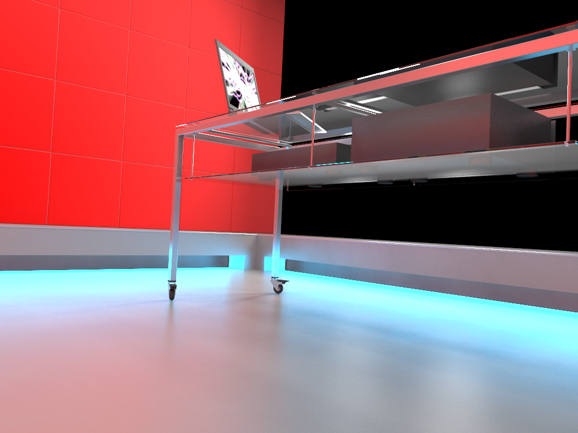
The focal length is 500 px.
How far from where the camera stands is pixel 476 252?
90.8 inches

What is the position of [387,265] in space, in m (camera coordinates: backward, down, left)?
(-2.69, 0.27, -0.53)

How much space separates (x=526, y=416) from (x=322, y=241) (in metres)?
2.24

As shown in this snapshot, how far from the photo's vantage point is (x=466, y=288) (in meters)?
2.55

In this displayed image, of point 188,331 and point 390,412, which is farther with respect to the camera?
point 188,331

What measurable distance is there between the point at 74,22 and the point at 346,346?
10.7ft

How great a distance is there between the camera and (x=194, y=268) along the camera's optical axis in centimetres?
346

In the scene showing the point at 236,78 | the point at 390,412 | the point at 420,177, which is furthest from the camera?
the point at 236,78

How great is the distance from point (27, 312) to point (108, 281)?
0.89 meters

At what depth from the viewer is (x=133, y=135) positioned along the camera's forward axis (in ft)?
12.5

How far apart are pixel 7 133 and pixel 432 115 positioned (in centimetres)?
297

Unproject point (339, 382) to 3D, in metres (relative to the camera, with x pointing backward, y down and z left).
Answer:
(-0.99, 0.33, -0.10)

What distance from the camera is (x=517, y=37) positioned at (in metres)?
0.96

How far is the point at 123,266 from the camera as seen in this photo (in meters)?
3.16

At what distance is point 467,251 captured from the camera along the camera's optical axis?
2.34m

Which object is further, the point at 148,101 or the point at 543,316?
the point at 148,101

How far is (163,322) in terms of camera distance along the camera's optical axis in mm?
1510

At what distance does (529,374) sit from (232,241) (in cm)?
251

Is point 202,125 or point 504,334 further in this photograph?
point 202,125

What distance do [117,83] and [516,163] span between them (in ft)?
10.7

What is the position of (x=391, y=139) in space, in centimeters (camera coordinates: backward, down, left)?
(-137, -21, -28)

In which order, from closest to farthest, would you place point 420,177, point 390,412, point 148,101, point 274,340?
point 390,412 < point 274,340 < point 420,177 < point 148,101

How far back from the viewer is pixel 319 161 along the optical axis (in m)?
1.58
